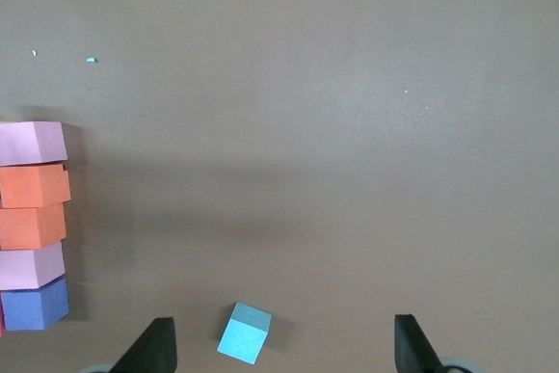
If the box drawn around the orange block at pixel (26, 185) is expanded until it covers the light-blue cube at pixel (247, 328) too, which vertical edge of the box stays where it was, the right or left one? left
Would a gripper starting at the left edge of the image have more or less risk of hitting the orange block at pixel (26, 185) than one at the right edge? more
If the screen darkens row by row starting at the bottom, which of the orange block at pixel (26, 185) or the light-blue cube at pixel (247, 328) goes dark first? the light-blue cube
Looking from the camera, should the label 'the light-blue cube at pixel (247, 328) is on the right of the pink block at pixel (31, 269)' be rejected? no
